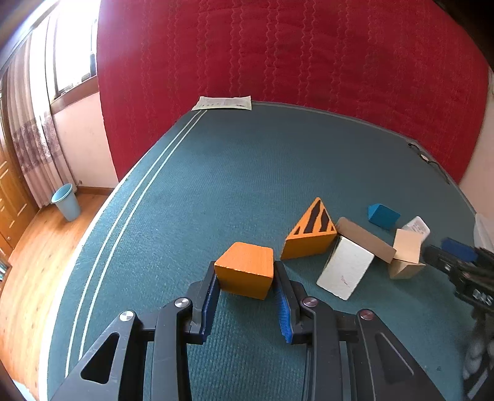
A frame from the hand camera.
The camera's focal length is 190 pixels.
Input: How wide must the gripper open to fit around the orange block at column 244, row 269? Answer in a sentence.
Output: The orange block at column 244, row 269 is approximately 0.031 meters in width.
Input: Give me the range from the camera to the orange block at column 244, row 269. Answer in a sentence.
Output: Along the camera's viewing axis, the orange block at column 244, row 269 is 0.096 meters out.
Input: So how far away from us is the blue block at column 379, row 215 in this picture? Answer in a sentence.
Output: As far as I can tell, the blue block at column 379, row 215 is 0.165 meters from the camera.
